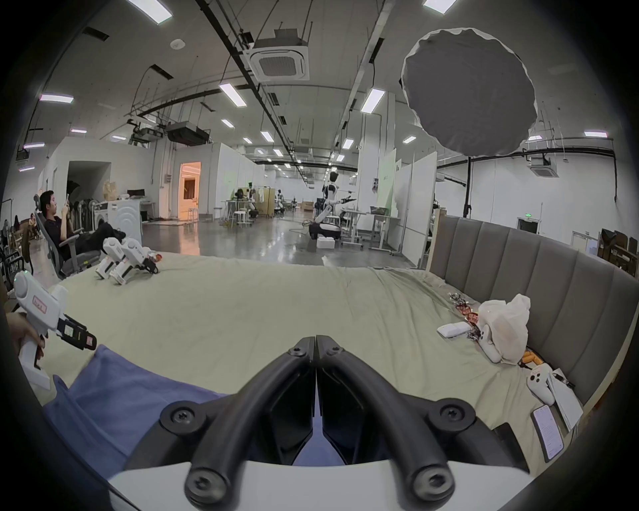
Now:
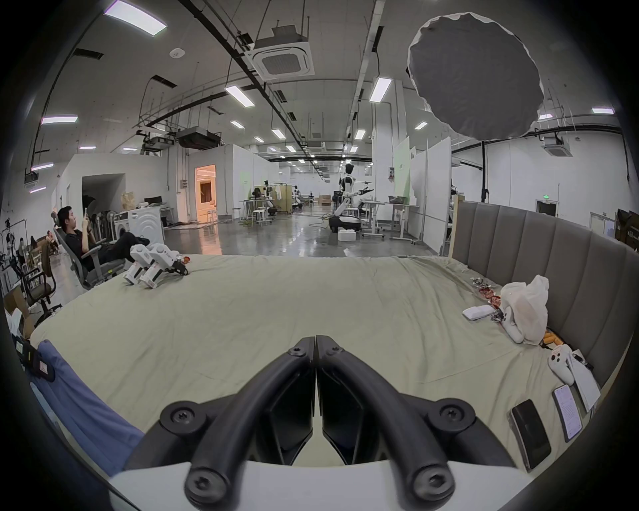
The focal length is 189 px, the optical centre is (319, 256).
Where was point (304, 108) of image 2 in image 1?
[295, 113]
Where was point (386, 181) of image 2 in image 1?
[370, 191]
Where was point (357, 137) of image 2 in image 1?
[345, 146]
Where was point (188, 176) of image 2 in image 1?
[173, 171]
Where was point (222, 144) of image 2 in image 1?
[210, 142]
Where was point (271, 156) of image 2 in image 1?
[258, 159]
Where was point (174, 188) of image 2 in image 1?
[158, 182]
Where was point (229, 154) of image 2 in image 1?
[216, 152]
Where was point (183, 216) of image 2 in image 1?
[164, 211]
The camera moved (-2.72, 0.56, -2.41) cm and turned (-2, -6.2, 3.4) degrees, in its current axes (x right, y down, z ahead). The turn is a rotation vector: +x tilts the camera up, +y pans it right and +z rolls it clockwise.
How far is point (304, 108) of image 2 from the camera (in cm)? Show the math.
In image 1: (295, 113)
Lens distortion: too large to triangulate
Estimated depth ≈ 574.6 cm
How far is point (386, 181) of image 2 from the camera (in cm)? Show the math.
In image 1: (370, 191)
Lens distortion: too large to triangulate
Estimated depth ≈ 519.7 cm
